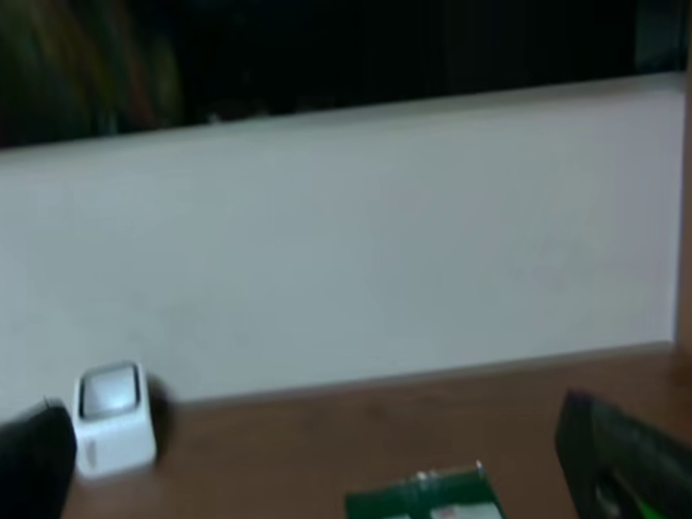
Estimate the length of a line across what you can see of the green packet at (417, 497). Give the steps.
Actual size ≈ 13.9 cm
Opposite edges: (346, 497), (496, 497)
Apparent size = 496 - 346 = 150 px
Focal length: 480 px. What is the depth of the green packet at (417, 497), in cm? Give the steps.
Distance = focal length · actual size / apparent size = 480 · 13.9 / 150 = 44.5 cm
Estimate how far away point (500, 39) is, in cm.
60.2
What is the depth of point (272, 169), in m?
0.606
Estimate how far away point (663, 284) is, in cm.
66.9
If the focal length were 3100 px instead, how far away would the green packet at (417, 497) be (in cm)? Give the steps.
Distance = focal length · actual size / apparent size = 3100 · 13.9 / 150 = 287.3 cm
